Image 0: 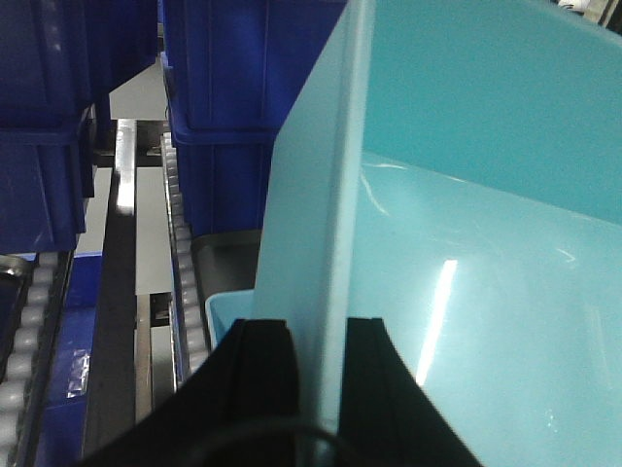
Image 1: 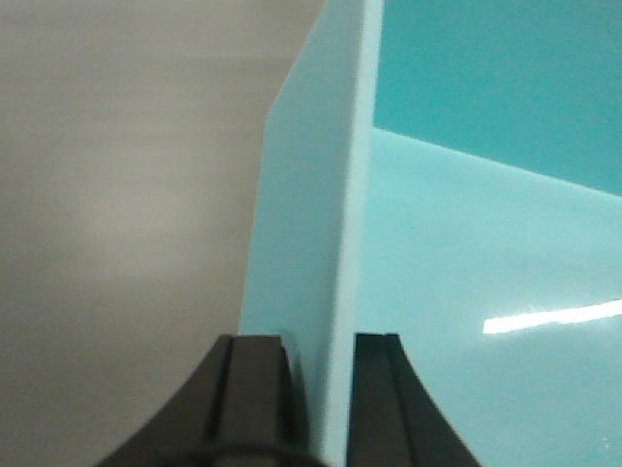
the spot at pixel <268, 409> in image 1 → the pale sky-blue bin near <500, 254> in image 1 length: 5.6 inches
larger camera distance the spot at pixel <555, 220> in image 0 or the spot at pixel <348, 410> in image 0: the spot at pixel <555, 220> in image 0
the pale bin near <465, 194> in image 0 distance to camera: 9.6 inches
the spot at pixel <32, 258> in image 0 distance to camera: 24.7 inches
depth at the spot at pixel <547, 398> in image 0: 8.6 inches
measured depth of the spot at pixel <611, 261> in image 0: 10.3 inches
